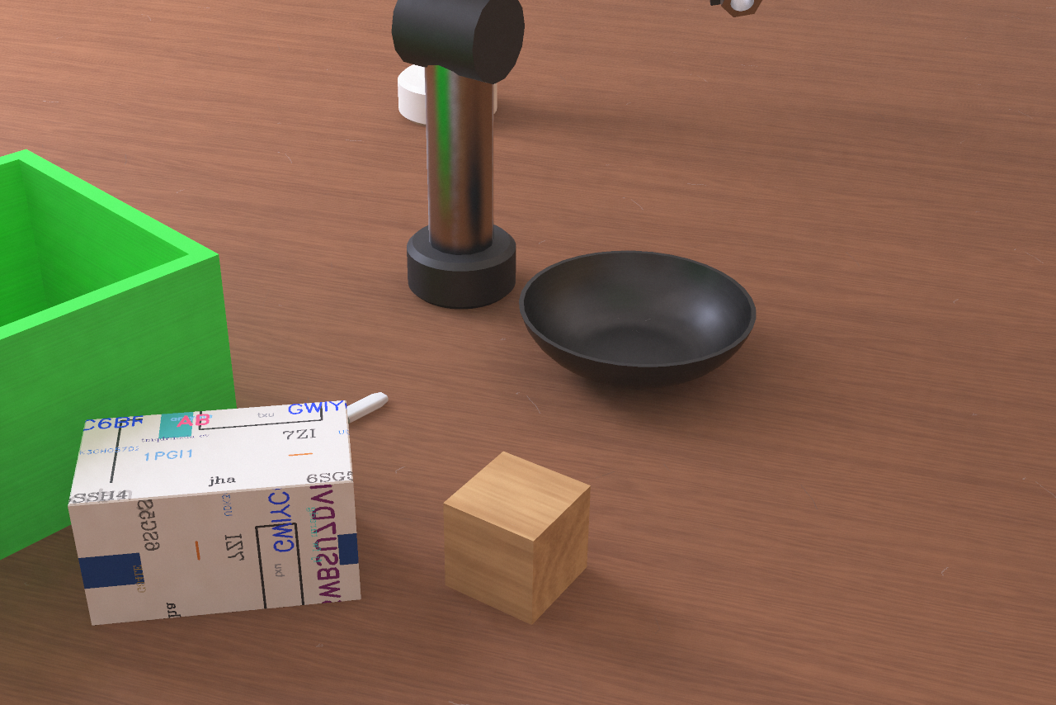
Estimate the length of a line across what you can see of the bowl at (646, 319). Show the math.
Real span ≈ 14.3 cm
Endpoints: (523, 319), (755, 319)
Span in the image = 755 − 523 = 232 px
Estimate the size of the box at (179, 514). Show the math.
Real span ≈ 12.8 cm
Endpoints: (71, 524), (353, 500)
Span in the image = √((353 − 71)² + (524 − 500)²) = 283 px
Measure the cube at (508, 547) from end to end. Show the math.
Real span ≈ 7.2 cm
Endpoints: (487, 603), (541, 466)
Span in the image = √((541 − 487)² + (603 − 466)²) = 147 px
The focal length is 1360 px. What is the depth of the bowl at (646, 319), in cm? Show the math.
Depth = focal length × real span / span in the image = 1360 × 14.3 / 232 = 83.8 cm
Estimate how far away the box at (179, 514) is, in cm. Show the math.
Depth = focal length × real span / span in the image = 1360 × 12.8 / 283 = 61.5 cm
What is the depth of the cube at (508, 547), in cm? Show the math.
Depth = focal length × real span / span in the image = 1360 × 7.2 / 147 = 66.6 cm
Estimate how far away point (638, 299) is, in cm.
90.9
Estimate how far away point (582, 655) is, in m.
0.641
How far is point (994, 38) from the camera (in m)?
1.426
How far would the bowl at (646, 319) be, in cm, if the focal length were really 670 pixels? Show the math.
Depth = focal length × real span / span in the image = 670 × 14.3 / 232 = 41.3 cm
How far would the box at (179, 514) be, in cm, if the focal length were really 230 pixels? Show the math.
Depth = focal length × real span / span in the image = 230 × 12.8 / 283 = 10.4 cm
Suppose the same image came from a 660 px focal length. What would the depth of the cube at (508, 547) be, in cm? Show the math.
Depth = focal length × real span / span in the image = 660 × 7.2 / 147 = 32.3 cm
